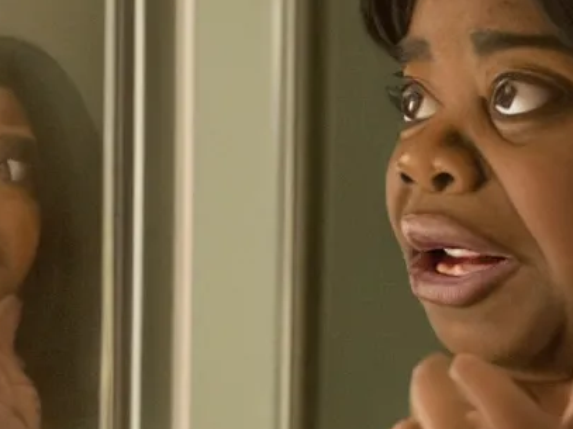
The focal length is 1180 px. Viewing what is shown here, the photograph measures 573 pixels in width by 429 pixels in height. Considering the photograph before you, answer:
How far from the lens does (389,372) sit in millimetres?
990

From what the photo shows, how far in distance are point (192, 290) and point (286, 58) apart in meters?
0.24

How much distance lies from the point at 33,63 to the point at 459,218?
423mm

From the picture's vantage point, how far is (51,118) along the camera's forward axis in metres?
1.08

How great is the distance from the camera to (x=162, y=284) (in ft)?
3.77

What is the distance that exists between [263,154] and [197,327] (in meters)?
0.18

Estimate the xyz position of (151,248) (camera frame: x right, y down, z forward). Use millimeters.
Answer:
(-131, 33, 1142)

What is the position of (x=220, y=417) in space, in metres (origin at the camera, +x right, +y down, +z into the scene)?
(-0.07, 0.20, 1.17)

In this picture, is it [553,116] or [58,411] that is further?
[58,411]

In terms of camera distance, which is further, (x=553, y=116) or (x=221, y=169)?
(x=221, y=169)

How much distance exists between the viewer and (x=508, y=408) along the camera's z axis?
818 millimetres

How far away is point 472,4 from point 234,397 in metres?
0.48

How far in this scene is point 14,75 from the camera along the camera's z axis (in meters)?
1.06

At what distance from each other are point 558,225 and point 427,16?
20cm

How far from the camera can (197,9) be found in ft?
3.80

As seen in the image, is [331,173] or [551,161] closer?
[551,161]

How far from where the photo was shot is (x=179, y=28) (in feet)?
3.78

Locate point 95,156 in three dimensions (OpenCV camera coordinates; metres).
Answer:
(-0.18, -0.05, 1.11)

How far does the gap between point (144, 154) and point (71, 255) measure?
123mm

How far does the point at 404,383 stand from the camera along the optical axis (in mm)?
953

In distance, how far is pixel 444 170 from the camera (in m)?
0.91
